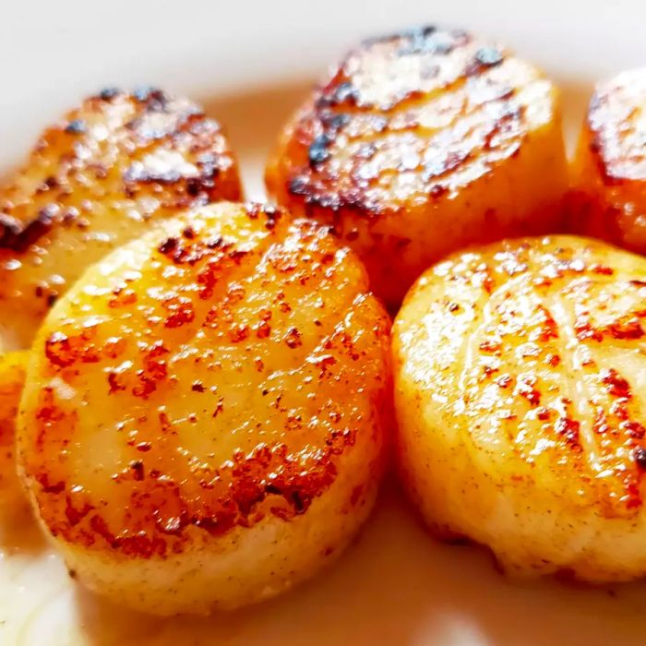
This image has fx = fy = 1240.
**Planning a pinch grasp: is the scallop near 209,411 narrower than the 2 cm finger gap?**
Nope.

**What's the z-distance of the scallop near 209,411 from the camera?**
I'd say 5.0 in.

